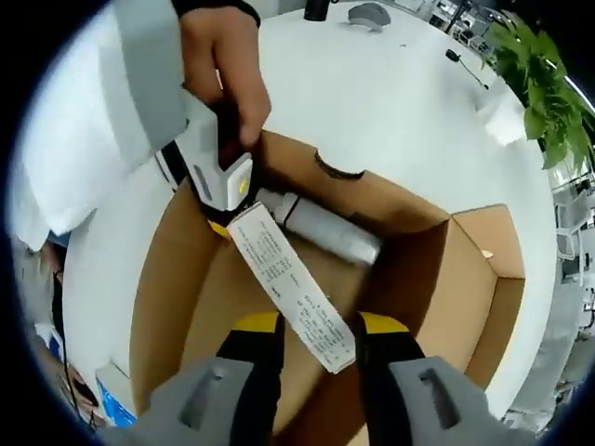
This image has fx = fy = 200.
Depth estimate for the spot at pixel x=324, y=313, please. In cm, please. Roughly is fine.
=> I'd estimate 11 cm.
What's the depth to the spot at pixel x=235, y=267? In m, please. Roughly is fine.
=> It's 0.18 m away.
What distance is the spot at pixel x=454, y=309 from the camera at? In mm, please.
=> 99 mm.
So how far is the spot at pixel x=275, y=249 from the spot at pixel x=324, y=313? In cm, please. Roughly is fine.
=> Looks like 5 cm.
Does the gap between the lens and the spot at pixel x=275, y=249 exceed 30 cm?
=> no
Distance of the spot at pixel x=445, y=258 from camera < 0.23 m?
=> yes
